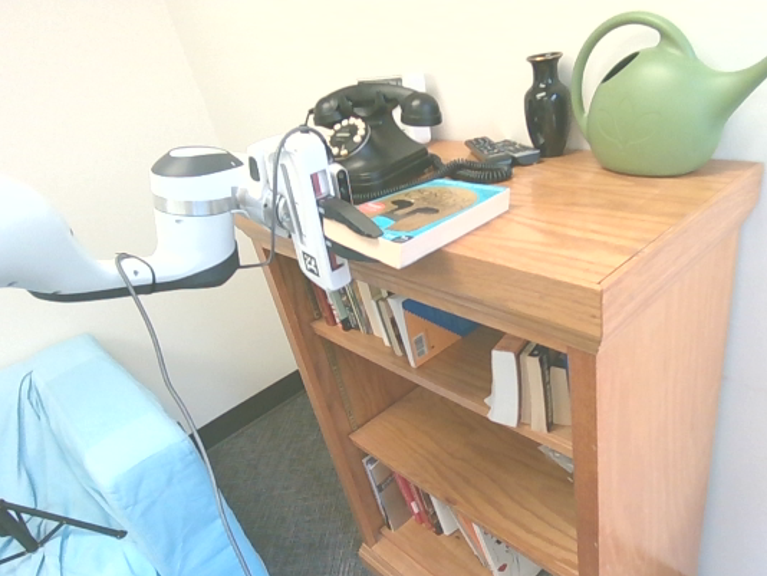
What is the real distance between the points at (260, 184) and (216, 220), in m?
0.080
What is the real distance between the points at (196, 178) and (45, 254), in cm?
19.4
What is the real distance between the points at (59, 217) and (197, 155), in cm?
18.1
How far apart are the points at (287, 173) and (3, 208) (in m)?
0.275
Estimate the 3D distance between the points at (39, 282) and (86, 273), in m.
0.046
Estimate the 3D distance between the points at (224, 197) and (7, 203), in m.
0.240
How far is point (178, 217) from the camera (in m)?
0.702
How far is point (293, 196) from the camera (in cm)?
68.8
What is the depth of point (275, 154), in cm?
66.0
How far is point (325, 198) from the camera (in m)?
0.662
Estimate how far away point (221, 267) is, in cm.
75.3
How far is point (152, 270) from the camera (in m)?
0.692
